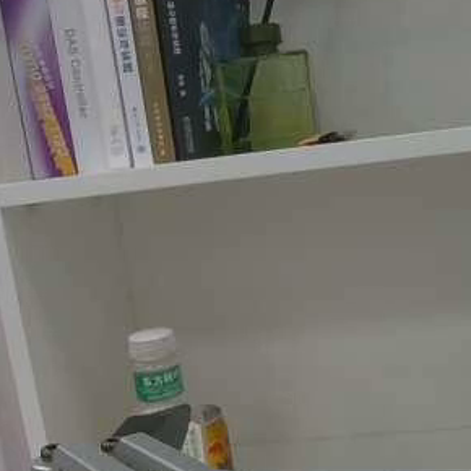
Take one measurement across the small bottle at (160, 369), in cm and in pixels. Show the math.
Real span ~ 4.0 cm
Edges: (132, 373), (179, 368)
Span in the image = sqrt((179 - 132)**2 + (373 - 368)**2) = 47 px
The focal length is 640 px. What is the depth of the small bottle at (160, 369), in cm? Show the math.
Distance = focal length * real span / span in the image = 640 * 4.0 / 47 = 54.5 cm
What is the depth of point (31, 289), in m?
0.55
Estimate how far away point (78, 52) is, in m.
0.54
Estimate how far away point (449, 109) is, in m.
0.70
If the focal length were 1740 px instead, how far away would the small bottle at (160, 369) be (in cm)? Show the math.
Distance = focal length * real span / span in the image = 1740 * 4.0 / 47 = 148.1 cm
